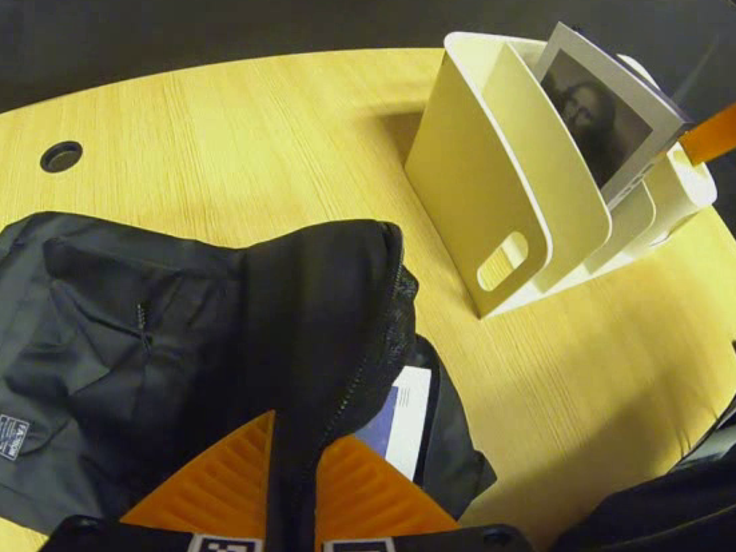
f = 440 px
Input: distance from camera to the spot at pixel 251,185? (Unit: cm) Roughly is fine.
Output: 45 cm
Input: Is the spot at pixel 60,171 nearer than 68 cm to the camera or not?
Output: Yes
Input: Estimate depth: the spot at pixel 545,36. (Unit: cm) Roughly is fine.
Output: 62 cm
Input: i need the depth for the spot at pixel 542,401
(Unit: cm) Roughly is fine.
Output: 41 cm
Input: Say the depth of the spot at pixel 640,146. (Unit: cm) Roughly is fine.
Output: 30 cm
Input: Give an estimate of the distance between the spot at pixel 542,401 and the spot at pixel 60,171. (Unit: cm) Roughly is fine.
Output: 63 cm
